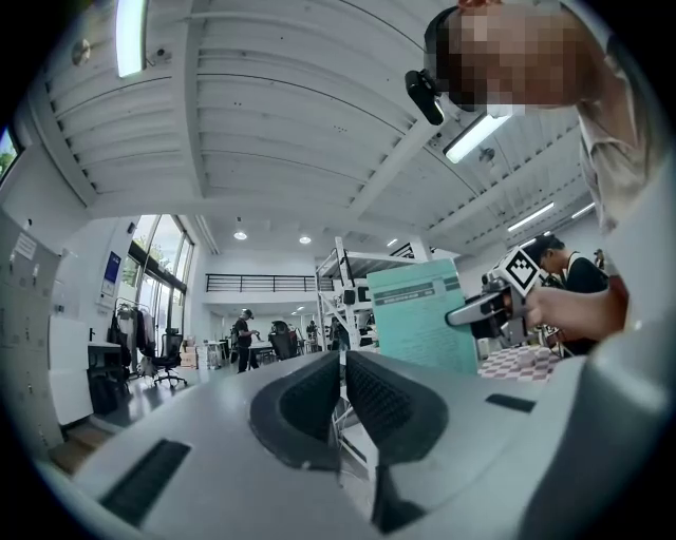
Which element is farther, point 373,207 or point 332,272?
point 373,207

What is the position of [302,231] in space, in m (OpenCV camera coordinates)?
(-1.818, -1.896, 7.565)

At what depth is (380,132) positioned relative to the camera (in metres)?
1.22

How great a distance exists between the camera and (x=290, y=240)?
782.8cm

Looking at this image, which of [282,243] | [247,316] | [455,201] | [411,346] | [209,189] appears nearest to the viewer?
[411,346]

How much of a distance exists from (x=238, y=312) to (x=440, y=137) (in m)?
9.10

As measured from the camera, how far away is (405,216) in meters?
2.62

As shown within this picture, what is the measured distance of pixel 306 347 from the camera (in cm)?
670.3

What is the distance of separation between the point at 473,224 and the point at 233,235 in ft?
28.37

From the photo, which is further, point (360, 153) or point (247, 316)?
point (247, 316)

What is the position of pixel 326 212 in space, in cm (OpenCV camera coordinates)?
(-16.9, -76.4, 202.9)

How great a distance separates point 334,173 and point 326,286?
674.8cm

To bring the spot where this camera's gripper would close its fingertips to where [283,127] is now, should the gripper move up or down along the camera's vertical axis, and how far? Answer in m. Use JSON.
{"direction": "up", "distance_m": 1.314}

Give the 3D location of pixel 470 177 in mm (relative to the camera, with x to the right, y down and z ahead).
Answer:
(1919, -1358, 1739)

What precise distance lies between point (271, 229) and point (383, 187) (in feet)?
20.90

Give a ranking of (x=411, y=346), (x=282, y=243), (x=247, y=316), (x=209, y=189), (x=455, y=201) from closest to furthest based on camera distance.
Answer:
1. (x=411, y=346)
2. (x=209, y=189)
3. (x=455, y=201)
4. (x=247, y=316)
5. (x=282, y=243)

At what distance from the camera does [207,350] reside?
3.67 meters

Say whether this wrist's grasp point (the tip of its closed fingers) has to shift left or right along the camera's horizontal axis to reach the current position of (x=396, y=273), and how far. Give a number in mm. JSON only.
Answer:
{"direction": "right", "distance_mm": 101}

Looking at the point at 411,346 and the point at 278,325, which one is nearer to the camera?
the point at 411,346

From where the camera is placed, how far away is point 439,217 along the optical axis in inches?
106.79

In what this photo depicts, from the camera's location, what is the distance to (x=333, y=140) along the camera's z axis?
4.192 ft

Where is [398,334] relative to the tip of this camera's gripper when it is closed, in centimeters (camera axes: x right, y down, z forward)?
(10.1, 6.6, 16.0)

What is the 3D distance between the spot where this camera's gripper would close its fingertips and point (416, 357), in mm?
224

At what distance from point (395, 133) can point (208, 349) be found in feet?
21.31

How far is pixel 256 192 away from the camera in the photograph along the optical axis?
1.69 m

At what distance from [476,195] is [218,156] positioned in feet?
12.20

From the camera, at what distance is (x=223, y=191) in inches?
59.01
